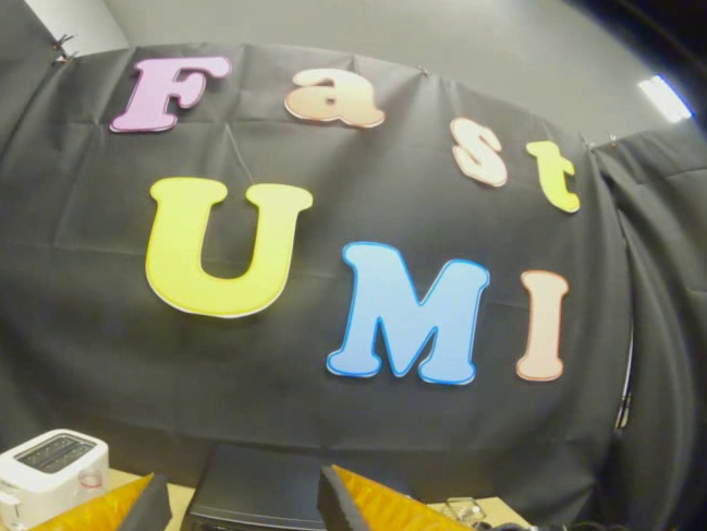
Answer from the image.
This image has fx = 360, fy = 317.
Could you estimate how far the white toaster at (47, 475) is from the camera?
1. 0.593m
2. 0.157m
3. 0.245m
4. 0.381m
3.
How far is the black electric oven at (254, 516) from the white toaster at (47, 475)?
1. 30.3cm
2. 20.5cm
1.
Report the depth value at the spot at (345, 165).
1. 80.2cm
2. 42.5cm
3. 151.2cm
1.
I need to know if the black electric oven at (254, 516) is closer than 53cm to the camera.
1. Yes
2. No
1.
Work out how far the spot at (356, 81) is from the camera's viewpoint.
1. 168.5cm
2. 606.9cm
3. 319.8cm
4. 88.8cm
4.
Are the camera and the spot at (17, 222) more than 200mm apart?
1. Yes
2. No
1.
